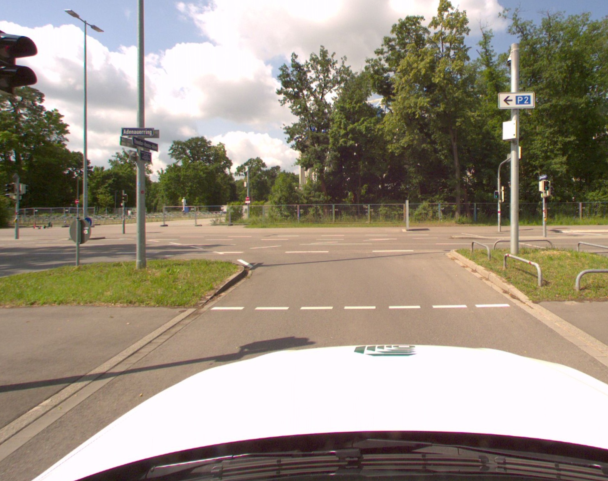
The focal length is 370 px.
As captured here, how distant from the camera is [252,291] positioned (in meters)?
7.42

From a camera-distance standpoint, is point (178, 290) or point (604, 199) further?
point (604, 199)

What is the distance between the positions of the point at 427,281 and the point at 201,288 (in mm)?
4339

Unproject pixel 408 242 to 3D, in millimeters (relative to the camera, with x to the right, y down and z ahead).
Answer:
(4856, 106, 16554)

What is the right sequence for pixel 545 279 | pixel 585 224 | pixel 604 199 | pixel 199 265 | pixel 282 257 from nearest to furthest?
pixel 545 279, pixel 199 265, pixel 282 257, pixel 585 224, pixel 604 199

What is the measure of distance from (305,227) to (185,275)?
2595 centimetres

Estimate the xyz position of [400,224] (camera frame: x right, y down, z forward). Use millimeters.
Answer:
(9336, -1459, 34386)

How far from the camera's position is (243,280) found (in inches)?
342

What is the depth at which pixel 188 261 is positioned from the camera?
1069cm

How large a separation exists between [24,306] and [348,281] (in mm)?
5314

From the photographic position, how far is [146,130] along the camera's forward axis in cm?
960

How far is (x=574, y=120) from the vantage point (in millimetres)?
32623

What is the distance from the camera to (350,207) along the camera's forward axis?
129 feet

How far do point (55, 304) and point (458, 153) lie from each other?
35.2 metres

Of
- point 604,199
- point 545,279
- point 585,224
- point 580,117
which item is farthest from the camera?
point 580,117

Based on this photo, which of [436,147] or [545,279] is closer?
[545,279]

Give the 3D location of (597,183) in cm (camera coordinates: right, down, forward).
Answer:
(3026, -555, 3306)

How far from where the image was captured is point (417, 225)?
109ft

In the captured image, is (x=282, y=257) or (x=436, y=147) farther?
(x=436, y=147)

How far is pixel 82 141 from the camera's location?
2356 centimetres

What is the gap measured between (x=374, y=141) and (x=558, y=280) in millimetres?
31822

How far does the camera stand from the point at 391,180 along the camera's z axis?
134 feet

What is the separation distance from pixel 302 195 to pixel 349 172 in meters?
5.60
